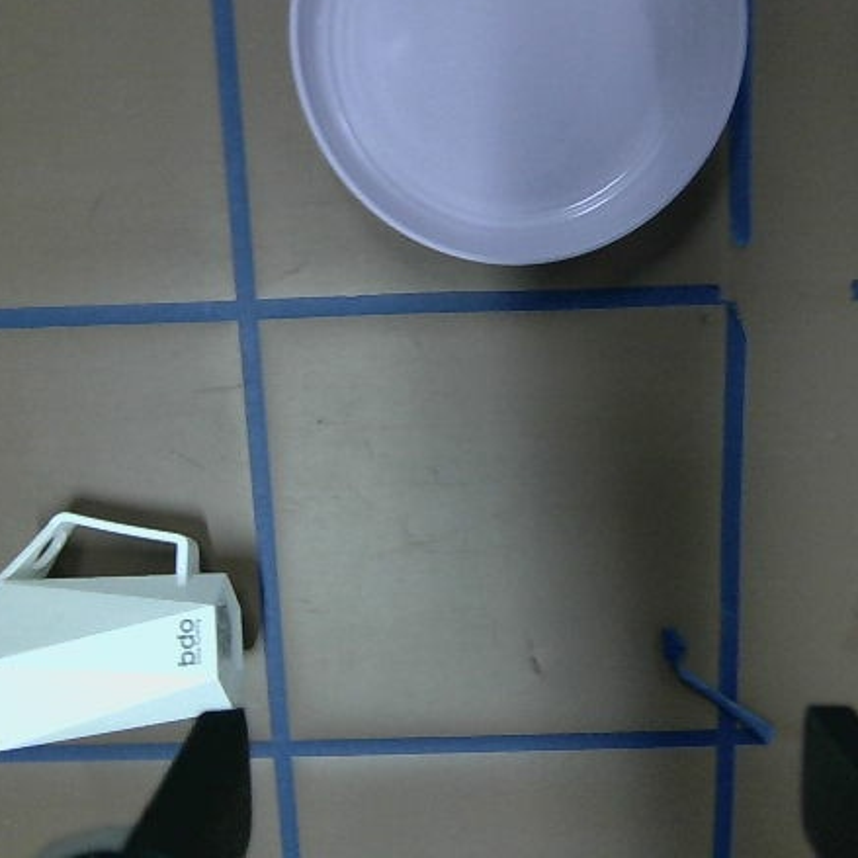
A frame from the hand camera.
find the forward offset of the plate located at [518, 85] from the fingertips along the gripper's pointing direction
10.8 in.
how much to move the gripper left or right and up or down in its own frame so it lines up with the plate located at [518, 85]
0.6 in to the right; 6.7 in up.
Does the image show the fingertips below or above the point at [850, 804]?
Above.
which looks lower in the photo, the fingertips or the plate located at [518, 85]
The fingertips.
